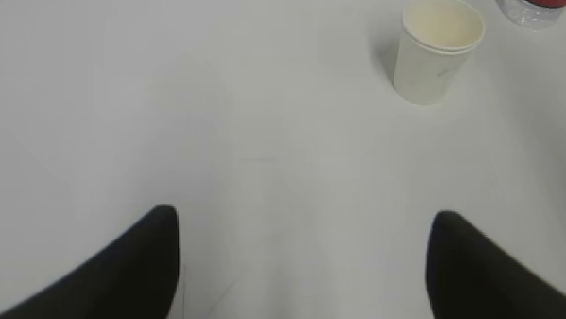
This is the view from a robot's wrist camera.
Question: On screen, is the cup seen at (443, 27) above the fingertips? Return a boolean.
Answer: True

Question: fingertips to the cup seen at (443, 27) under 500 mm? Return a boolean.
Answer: True

